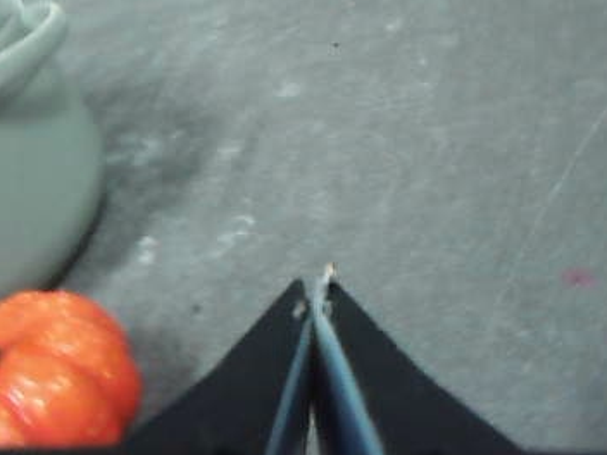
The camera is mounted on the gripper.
### Please report the left/right offset of the pumpkin at x=30, y=371 from the gripper.
left: 9.4 cm

